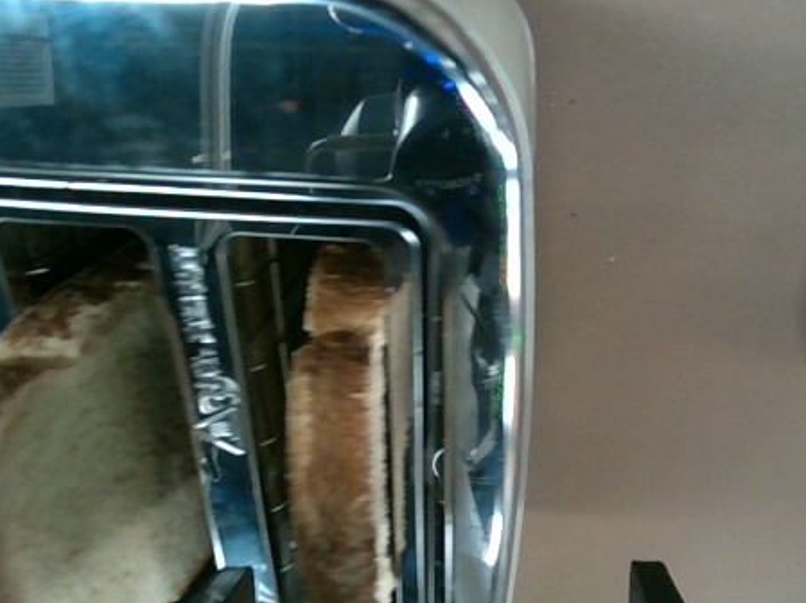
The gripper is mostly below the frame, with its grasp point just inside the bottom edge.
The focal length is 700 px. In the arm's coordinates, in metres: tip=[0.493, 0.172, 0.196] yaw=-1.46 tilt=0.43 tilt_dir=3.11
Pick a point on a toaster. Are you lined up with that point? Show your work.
Toaster: pixel (485, 99)
Going straight down, the gripper lands at: (457, 508)
Error right in the image ≈ 0.010 m
Error up in the image ≈ 0.106 m
Image right, in the arm's axes = (cos(yaw), sin(yaw)) = (cos(-1.46), sin(-1.46)) = (0.111, -0.994)
Image up, in the arm's axes = (-sin(yaw), cos(yaw)) = (0.994, 0.111)
Move = error right · image right + error up · image up = 0.010 · (0.111, -0.994) + 0.106 · (0.994, 0.111) = (0.106, 0.002) m
Target = tip + move = (0.493, 0.172) + (0.106, 0.002) = (0.599, 0.174) m
Distance to move = √(0.106² + 0.002²) = 0.106 m
Lined up (within 0.02 m)? 0.106 ≥ 0.02, so no
